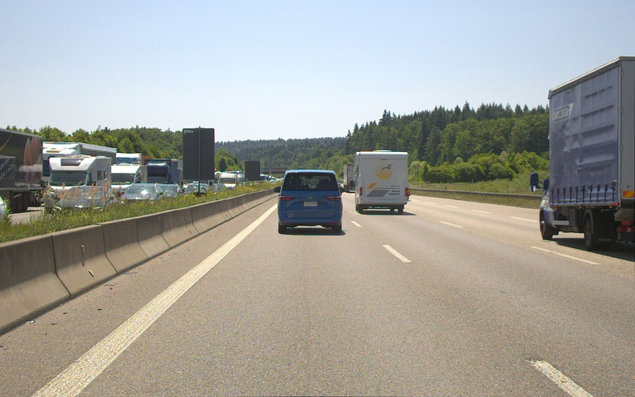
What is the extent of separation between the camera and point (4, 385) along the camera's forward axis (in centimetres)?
836

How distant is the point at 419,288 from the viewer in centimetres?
1622

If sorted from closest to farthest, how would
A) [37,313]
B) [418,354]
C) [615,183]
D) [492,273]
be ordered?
[418,354] → [37,313] → [492,273] → [615,183]

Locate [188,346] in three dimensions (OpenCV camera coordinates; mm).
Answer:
(-1166, 1390, 10422)

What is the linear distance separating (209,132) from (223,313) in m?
32.0

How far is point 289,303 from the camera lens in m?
14.1

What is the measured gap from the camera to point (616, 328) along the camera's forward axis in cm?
1202

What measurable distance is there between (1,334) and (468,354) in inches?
169

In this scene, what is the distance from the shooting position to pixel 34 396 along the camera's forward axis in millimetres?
8010

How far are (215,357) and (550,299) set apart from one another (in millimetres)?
6482

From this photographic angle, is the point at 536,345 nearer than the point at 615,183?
Yes

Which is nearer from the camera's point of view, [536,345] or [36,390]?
[36,390]

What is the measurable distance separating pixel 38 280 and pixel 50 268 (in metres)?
0.50

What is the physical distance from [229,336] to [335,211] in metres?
20.2

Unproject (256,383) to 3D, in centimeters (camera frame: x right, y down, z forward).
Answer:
(-44, 142, 860)

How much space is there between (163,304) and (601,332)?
525 centimetres

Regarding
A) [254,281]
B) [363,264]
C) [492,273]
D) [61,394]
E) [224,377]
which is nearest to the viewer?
[61,394]

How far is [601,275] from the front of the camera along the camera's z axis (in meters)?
19.1

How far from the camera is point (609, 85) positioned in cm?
2411

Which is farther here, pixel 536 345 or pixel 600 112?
pixel 600 112

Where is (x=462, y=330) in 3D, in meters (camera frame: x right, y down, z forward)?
(1.51, 1.38, 11.64)

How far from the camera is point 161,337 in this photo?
11.0 meters

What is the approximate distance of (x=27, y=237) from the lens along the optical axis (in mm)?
14939
